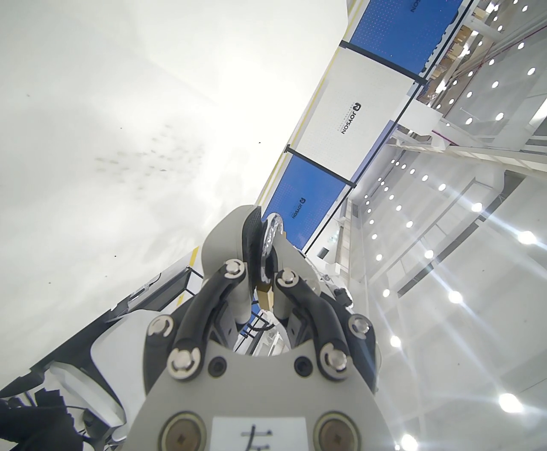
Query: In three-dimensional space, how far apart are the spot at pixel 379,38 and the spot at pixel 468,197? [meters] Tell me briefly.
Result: That's roughly 7.78 m.
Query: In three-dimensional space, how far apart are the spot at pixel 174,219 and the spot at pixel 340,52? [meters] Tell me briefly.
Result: That's roughly 3.43 m.
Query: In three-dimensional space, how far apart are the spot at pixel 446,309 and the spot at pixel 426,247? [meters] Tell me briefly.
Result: That's roughly 2.34 m.
